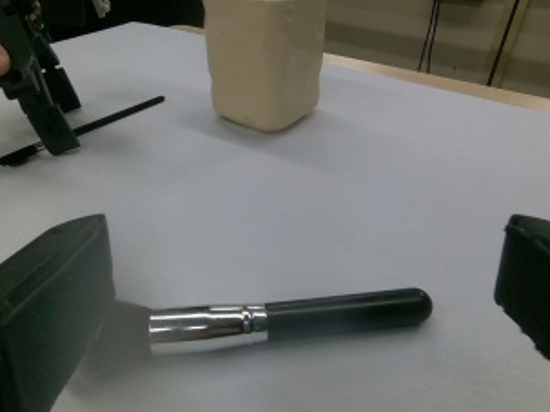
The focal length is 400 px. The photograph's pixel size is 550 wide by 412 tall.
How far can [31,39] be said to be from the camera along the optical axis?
0.300 m

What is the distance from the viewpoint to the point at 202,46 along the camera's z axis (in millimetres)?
547

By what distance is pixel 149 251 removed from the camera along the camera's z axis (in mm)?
229

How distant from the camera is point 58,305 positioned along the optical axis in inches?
2.54

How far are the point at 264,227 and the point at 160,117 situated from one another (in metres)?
0.188

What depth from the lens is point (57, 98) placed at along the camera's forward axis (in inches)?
14.50

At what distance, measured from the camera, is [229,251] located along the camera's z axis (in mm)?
231

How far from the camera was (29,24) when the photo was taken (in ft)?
0.943

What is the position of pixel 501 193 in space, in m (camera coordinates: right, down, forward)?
(0.158, -0.009, 0.276)

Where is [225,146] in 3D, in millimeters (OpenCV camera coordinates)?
(-41, -50, 328)

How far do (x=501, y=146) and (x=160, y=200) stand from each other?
0.909 ft

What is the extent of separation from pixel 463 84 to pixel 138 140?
0.401m

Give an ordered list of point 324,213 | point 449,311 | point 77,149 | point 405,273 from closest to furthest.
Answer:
1. point 449,311
2. point 405,273
3. point 324,213
4. point 77,149

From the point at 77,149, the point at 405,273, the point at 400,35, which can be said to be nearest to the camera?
the point at 405,273

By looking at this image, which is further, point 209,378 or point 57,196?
point 57,196

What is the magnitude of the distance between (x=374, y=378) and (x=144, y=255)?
13.9cm

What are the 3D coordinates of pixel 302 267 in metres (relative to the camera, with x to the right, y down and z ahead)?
(0.015, 0.034, 0.221)

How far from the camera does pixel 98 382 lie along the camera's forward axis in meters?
0.167

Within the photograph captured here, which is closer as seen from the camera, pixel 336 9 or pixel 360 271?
pixel 360 271

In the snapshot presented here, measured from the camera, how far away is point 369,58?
1.536 meters

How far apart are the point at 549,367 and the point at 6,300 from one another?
0.205 meters

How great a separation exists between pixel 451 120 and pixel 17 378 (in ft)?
1.254

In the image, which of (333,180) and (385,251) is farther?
(333,180)
